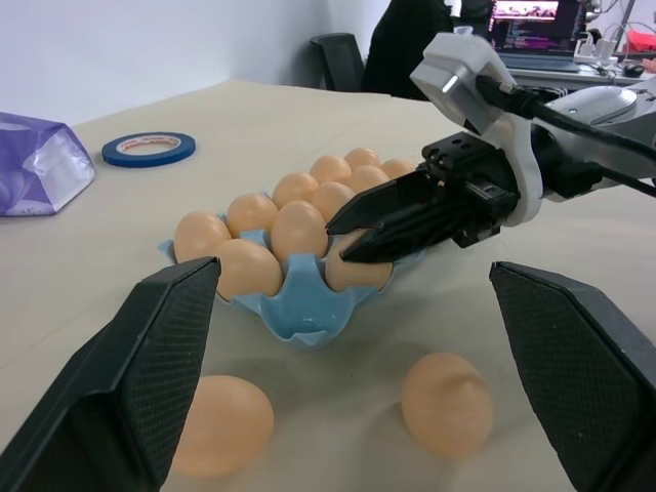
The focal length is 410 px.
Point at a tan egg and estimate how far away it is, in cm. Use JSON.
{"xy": [299, 233], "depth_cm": 26.4}
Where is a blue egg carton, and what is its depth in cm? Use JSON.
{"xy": [305, 315], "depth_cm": 23.1}
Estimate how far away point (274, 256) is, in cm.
25.1
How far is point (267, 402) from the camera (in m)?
0.167
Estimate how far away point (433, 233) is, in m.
0.228
